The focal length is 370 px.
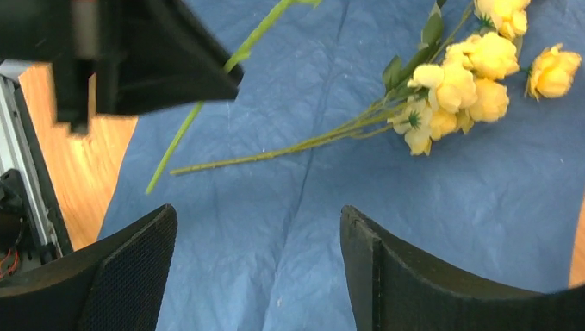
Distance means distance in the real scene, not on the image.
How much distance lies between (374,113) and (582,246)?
232 mm

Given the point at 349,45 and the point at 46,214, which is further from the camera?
the point at 46,214

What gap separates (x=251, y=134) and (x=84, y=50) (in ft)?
1.079

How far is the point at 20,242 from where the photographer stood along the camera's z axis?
0.517 metres

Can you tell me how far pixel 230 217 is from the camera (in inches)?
17.78

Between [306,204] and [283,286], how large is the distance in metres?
0.095

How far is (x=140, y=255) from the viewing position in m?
0.104

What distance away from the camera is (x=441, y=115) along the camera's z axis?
369mm

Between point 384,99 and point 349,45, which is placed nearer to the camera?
point 384,99

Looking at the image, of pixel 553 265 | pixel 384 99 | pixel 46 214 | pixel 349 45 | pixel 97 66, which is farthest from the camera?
pixel 46 214

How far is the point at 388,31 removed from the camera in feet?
1.488

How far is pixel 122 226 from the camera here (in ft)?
1.613

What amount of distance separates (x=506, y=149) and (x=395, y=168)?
0.359 feet

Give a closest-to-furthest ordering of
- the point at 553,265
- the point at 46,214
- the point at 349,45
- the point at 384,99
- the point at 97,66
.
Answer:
1. the point at 97,66
2. the point at 553,265
3. the point at 384,99
4. the point at 349,45
5. the point at 46,214

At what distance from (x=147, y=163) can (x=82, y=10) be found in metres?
0.398

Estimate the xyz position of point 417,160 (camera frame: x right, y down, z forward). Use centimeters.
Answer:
(13.4, -0.5, 40.7)

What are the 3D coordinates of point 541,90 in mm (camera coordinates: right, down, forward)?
(240, -72, 368)

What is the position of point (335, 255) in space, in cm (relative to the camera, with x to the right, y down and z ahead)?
(4.5, 9.6, 39.9)

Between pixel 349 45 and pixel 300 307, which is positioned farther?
pixel 349 45

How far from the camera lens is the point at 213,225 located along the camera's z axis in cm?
45.6

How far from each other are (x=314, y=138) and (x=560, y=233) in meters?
0.258

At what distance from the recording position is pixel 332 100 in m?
0.453

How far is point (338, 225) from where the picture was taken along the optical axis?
408 mm
